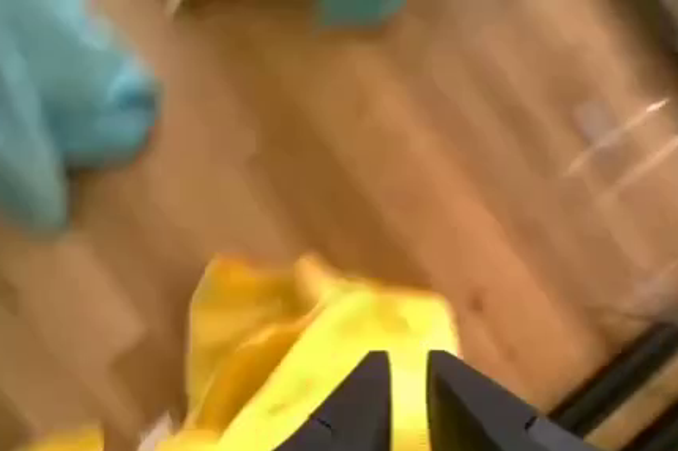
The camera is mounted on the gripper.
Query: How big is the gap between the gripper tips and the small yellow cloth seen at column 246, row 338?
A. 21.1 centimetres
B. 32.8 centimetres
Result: A.
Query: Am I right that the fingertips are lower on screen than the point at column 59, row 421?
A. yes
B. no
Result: B.
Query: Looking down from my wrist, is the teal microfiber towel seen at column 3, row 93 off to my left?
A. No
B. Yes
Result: B.
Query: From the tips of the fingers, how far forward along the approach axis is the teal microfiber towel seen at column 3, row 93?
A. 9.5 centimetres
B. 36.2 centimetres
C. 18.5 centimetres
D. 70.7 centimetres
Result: C.
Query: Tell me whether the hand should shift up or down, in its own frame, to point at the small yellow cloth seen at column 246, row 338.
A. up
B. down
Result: B.
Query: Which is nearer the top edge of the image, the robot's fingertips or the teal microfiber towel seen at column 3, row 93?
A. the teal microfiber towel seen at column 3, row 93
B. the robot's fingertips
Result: A.
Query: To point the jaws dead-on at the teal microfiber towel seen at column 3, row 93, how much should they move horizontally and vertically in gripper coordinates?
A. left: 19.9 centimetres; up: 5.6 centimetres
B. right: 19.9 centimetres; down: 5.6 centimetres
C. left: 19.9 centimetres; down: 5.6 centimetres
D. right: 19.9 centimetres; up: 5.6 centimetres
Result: A.
